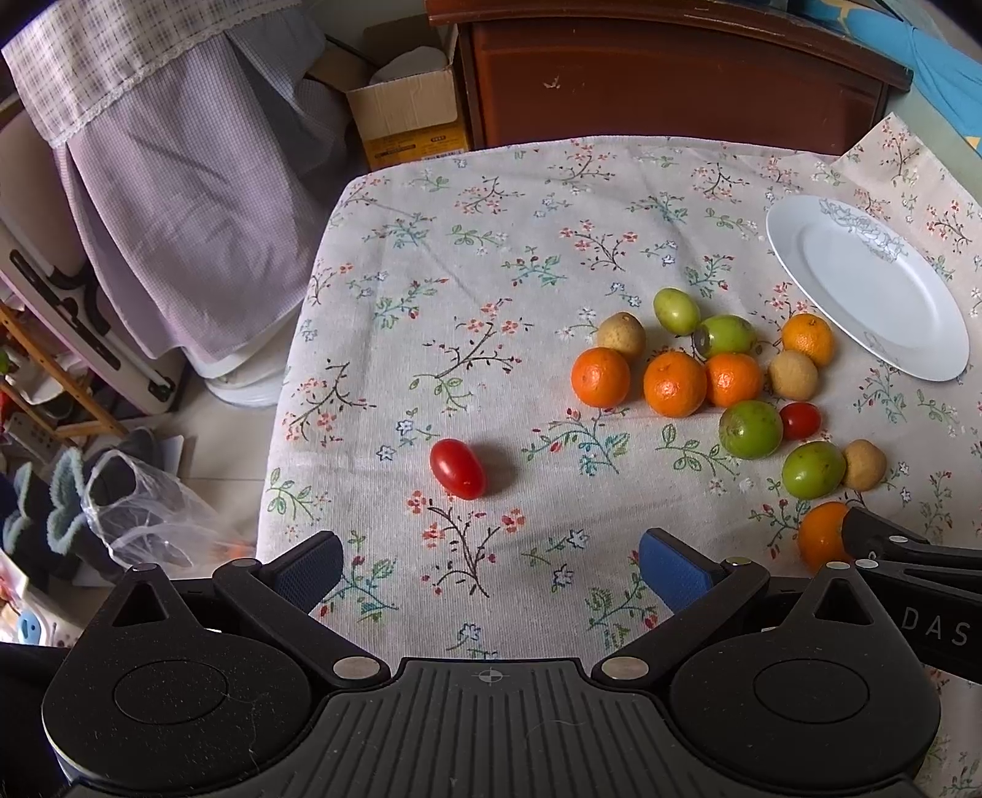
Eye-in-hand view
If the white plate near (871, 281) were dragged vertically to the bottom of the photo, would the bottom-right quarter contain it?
Yes
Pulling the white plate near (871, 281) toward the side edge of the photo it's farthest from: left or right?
Left
